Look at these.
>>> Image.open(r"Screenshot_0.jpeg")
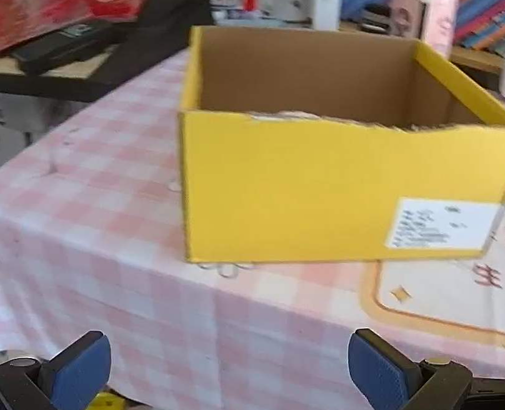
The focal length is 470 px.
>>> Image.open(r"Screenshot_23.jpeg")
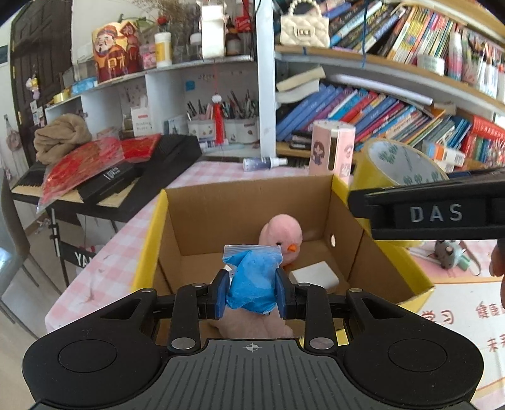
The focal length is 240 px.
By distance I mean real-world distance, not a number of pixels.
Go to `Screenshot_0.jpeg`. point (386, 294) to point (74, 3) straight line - 75.9 cm
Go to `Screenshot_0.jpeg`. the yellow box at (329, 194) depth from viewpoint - 29.6 cm
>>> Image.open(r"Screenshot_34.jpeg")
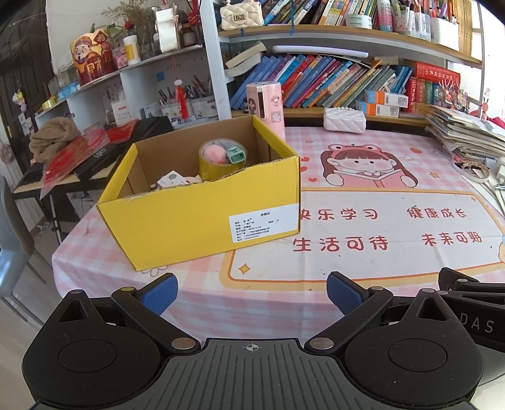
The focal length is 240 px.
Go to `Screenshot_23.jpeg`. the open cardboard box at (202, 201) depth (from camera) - 30.0 cm
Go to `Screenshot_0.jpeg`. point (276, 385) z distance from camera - 33.7 cm
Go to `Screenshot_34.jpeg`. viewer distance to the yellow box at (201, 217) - 26.3 cm
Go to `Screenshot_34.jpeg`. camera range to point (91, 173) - 56.1 cm
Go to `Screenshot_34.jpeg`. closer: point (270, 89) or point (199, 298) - point (199, 298)
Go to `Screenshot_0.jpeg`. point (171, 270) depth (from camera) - 31.7 cm
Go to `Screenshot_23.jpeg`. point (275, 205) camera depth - 31.8 cm
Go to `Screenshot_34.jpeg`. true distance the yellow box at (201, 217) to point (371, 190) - 29.5 cm
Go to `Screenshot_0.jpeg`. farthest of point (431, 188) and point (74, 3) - point (74, 3)
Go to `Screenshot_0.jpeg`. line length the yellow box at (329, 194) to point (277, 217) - 3.7 cm
